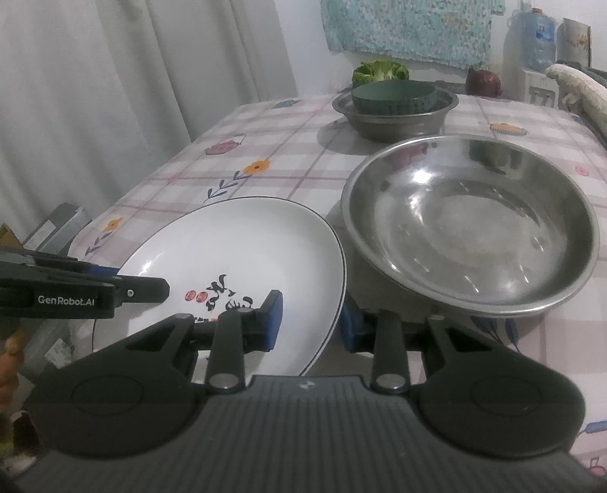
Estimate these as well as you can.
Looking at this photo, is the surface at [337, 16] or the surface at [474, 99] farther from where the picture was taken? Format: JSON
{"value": "surface at [337, 16]"}
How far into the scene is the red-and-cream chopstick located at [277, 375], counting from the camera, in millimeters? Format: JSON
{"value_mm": null}
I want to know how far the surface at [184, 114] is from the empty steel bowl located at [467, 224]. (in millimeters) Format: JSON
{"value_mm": 1497}
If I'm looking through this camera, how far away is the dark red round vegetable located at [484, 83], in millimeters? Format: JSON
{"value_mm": 503}
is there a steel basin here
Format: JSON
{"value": true}
